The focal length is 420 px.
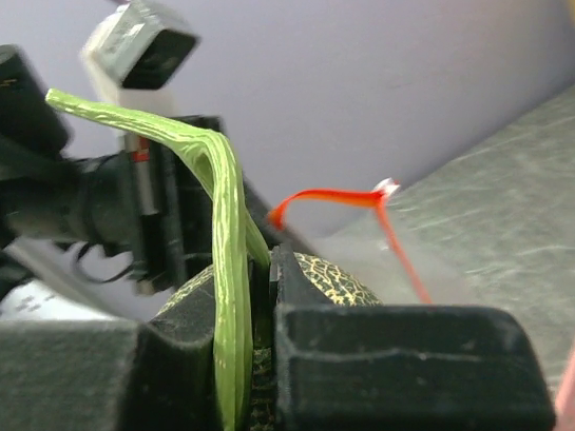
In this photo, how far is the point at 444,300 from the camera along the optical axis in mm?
476

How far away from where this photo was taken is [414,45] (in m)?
0.59

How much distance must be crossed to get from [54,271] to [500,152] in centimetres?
72.6

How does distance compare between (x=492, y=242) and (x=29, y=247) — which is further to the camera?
(x=29, y=247)

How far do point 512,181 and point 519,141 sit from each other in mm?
83

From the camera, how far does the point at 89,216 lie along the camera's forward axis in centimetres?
24.7

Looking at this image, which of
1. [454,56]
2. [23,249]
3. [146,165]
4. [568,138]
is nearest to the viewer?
[146,165]

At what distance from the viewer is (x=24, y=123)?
0.23m

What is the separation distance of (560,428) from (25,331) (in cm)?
32.7

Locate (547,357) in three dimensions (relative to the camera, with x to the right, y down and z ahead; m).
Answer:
(0.230, 0.126, 0.370)

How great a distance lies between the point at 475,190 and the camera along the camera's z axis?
1.876 feet

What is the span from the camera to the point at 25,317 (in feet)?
1.51

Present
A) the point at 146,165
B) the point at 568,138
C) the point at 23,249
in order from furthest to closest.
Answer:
the point at 23,249 > the point at 568,138 > the point at 146,165

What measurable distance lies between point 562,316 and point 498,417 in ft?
1.43

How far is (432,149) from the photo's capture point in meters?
0.67

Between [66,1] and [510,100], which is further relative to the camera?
[510,100]

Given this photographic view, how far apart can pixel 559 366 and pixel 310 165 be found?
42.4cm

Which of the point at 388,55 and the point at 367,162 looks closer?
the point at 388,55

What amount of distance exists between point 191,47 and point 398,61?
45.2 centimetres

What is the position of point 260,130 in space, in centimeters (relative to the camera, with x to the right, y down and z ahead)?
(-4.2, -13.2, 63.4)

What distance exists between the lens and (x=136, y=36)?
0.20 m

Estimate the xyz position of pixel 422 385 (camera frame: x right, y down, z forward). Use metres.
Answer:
(0.010, 0.013, 0.032)

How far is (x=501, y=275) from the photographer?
1.492ft
